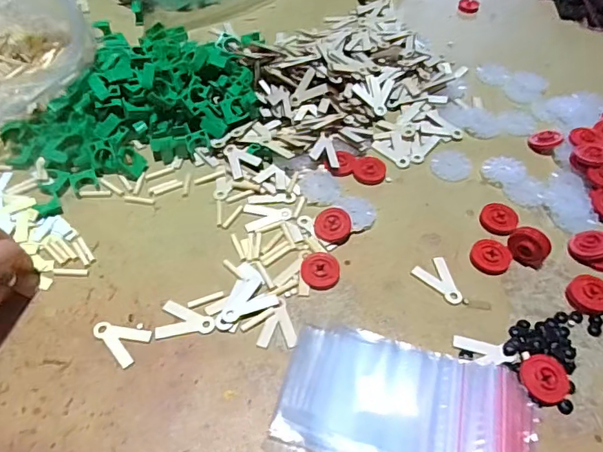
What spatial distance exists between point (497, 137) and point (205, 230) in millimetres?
322

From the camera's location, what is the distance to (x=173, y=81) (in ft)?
1.60

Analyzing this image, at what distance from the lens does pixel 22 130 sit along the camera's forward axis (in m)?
0.48

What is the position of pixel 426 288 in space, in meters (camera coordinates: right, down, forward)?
(0.103, 0.052, 0.407)

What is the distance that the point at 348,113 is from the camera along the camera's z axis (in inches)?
20.44

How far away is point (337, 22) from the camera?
65.5cm

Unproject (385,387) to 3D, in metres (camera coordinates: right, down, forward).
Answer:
(0.060, 0.115, 0.348)

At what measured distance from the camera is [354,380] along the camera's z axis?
13.77 inches

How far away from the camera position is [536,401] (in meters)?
0.34

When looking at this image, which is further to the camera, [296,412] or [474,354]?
[474,354]

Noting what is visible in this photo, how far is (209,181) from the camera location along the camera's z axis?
474 millimetres

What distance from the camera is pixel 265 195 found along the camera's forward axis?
46.3 cm

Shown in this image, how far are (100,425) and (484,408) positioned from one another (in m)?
0.26

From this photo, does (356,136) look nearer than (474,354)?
No

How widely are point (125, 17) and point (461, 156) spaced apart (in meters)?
0.49

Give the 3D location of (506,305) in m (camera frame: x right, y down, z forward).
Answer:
(0.165, 0.064, 0.398)

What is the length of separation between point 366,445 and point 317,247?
16.5 centimetres

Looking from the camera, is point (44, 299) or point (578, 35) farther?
point (578, 35)

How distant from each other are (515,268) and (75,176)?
41.2 cm

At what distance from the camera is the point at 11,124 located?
484mm

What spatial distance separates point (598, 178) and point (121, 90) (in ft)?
1.52

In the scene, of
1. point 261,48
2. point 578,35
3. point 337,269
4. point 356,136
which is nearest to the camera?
point 337,269

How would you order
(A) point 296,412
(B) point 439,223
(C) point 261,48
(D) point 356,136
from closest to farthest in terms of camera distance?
(A) point 296,412 → (B) point 439,223 → (D) point 356,136 → (C) point 261,48
